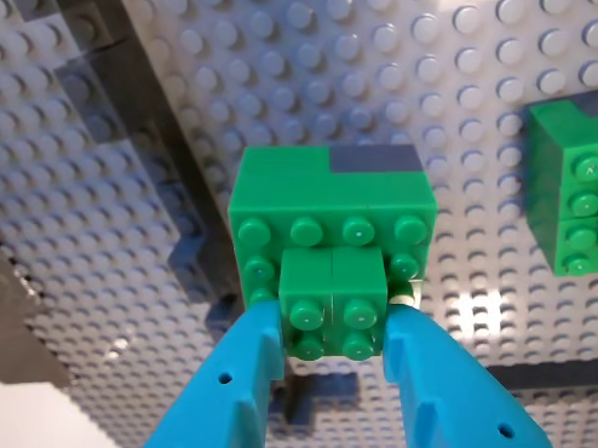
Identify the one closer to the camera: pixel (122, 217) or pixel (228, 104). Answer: pixel (228, 104)
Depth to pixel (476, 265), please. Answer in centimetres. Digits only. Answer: 11.3
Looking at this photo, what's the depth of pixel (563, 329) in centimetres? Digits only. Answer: 12.5
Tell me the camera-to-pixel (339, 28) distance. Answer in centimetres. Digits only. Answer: 8.1
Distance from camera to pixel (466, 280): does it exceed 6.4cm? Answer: Yep.
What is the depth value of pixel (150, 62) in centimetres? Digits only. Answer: 9.2
